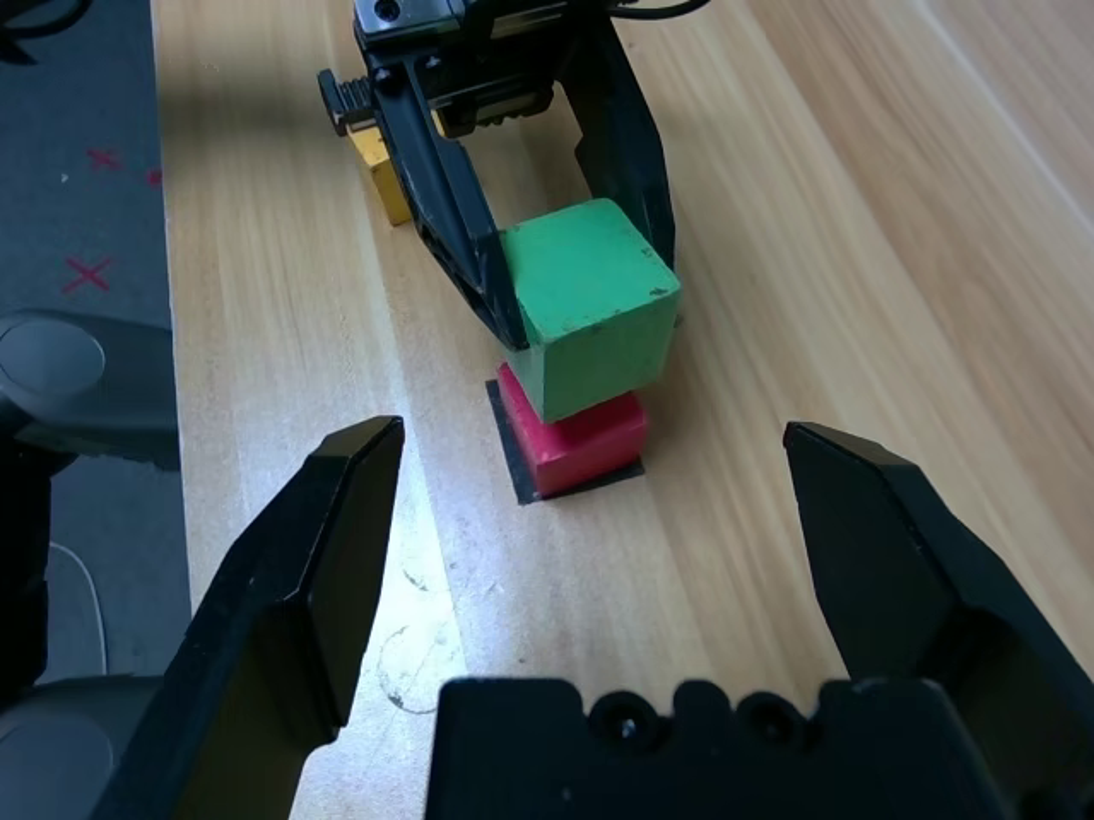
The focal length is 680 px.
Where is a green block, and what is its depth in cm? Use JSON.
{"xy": [599, 294], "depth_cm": 17.6}
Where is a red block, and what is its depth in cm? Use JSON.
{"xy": [594, 443], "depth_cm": 22.8}
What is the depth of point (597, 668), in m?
0.233
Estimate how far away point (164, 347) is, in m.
0.471
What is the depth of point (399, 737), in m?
0.224
